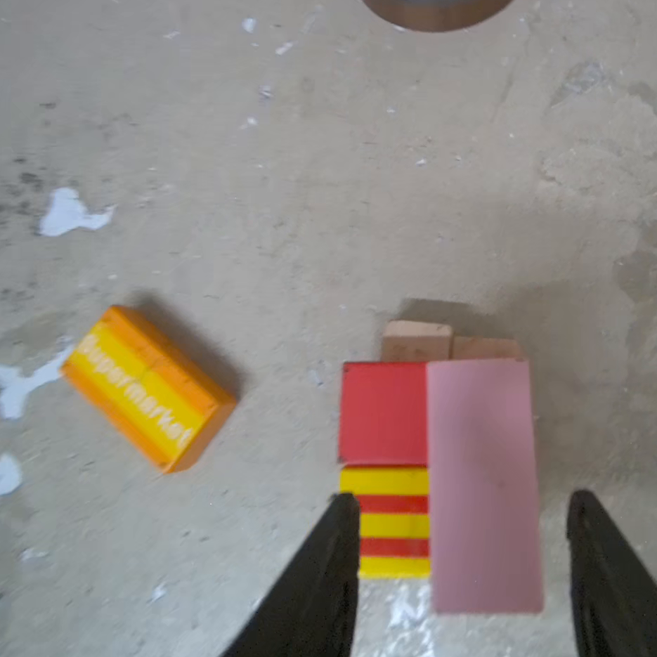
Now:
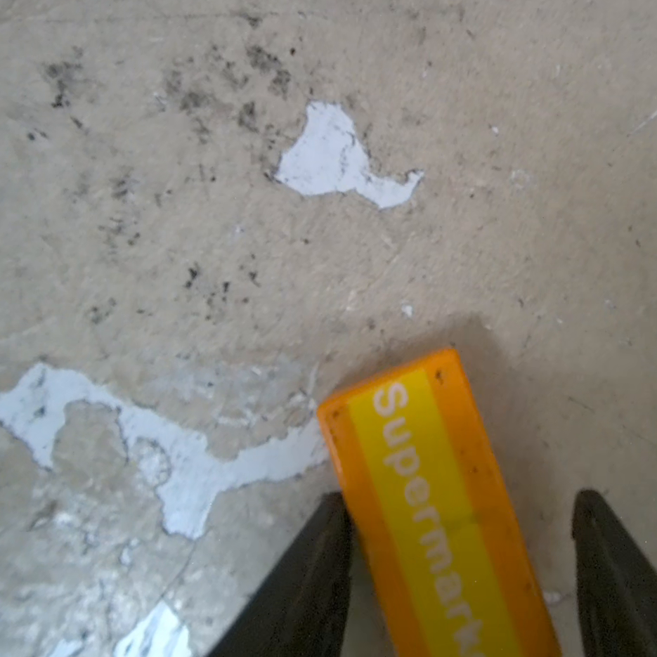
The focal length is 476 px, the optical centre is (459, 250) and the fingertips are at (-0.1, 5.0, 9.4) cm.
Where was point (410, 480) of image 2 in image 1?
[110, 371]
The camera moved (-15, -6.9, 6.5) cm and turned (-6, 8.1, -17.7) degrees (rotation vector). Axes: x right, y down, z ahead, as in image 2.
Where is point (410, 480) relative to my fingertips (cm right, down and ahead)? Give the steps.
In image 1: (110, 371)
Lens distortion: small
With the camera's turn undone = (110, 371) rotated by (6, -8.1, 17.7) degrees = (-17, 197)
Disparity in x = -17 - 410 = -427 px
Pixels from centre = -17 - 459 = -476 px
Depth = (focal length * move right - pixels from centre * move ahead) / disparity = (476 * (-15) - (-476) * 6.5) / (-427) = (-7140 - (-3094)) / (-427) = -4046 / (-427) = 9.5 cm
Right of the camera ~ -1.0 cm
Down from the camera ~ 4.3 cm
Offset = (right, down, depth) - fingertips = (-1.0, 4.3, 9.5) - (-0.1, 5.0, 9.4) = (-0.9, -0.7, 0.1) cm
Between the fingers? yes
